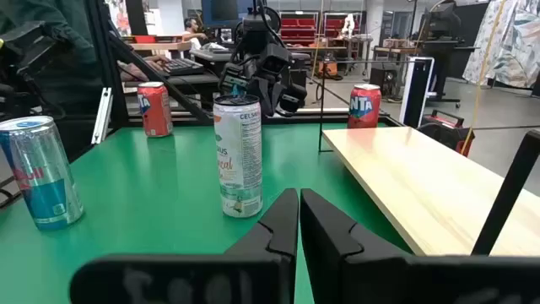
Question: Horizontal alignment with the blue can at (x=32, y=147) requires moving which way, left or right?
Answer: Left.

Question: Can you see if the silver can at (x=237, y=109) is left of the fingertips?
Answer: Yes.

Question: How far ahead of your fingertips is the silver can at (x=237, y=109), counting only the way the gripper faces?
Answer: 21.0 cm.

Question: Distance from the jaw tips to the blue can at (x=32, y=147) along the approach axis?
Answer: 20.0 cm.

